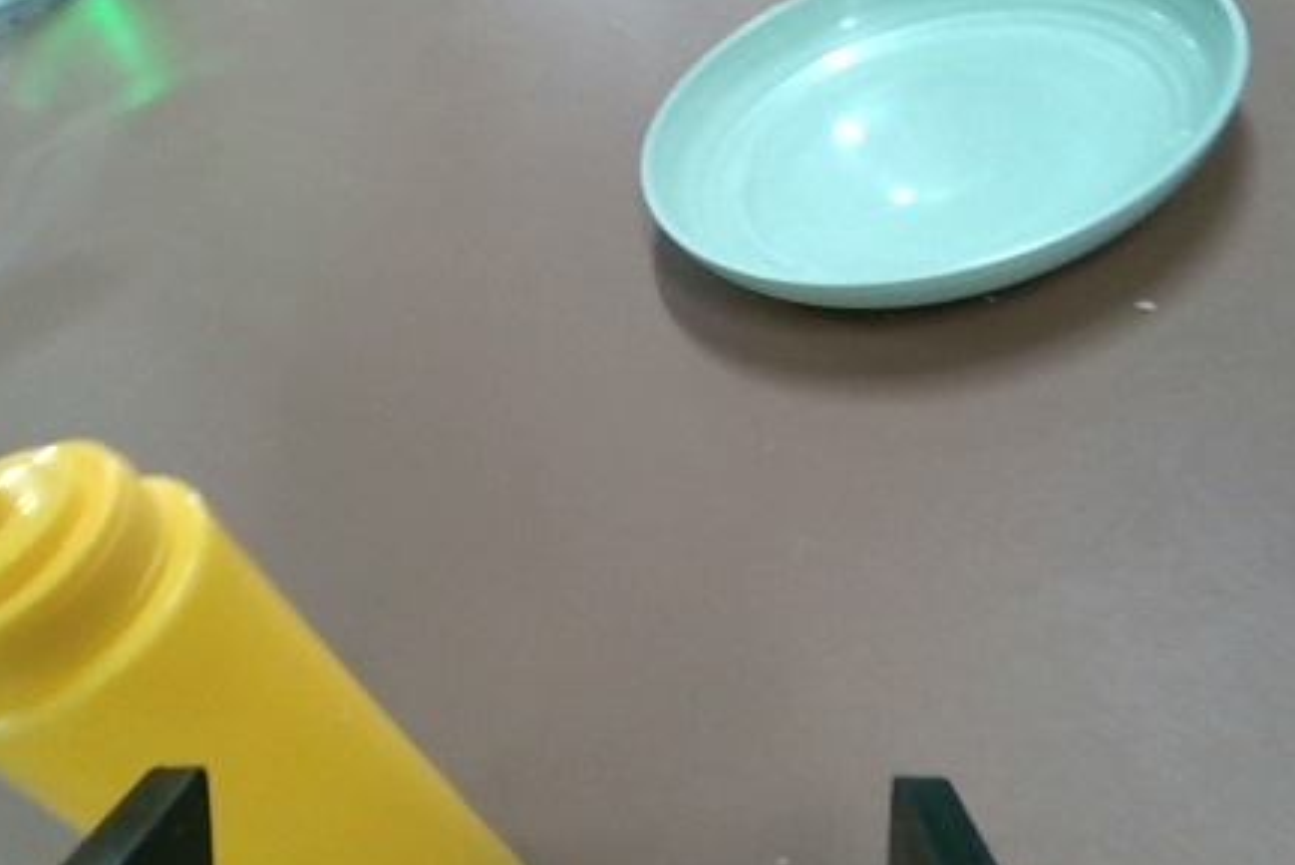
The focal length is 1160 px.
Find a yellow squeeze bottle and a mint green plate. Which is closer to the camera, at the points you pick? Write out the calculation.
Yellow squeeze bottle: at (88, 630), depth ≈ 15.5 cm
Mint green plate: at (946, 121), depth ≈ 40.8 cm
Comparison: 15.5 < 40.8
Closer to the camera: yellow squeeze bottle
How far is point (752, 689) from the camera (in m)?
0.281
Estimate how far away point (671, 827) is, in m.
0.263
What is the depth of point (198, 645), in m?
0.165
